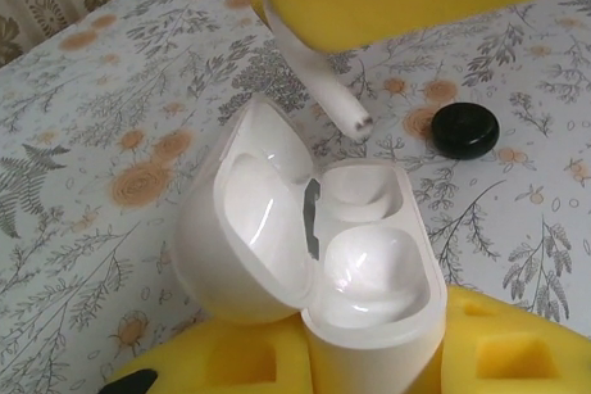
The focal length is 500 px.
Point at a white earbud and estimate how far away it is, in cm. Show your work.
Pixel: (328, 84)
Edge pixels: (264, 3), (364, 136)
Span in the image = sqrt((364 - 264)^2 + (136 - 3)^2) = 166 px
Physical span: about 2.9 cm
Depth = focal length * physical span / span in the image = 500 * 2.9 / 166 = 8.7 cm
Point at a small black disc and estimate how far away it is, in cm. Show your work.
Pixel: (466, 128)
Edge pixels: (430, 131), (499, 131)
Span in the image = 499 - 430 = 69 px
Physical span: about 4.8 cm
Depth = focal length * physical span / span in the image = 500 * 4.8 / 69 = 34.8 cm
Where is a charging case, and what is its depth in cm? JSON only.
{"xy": [369, 294], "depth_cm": 7.3}
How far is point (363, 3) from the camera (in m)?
0.073
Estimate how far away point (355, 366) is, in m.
0.064
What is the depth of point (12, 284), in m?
0.310
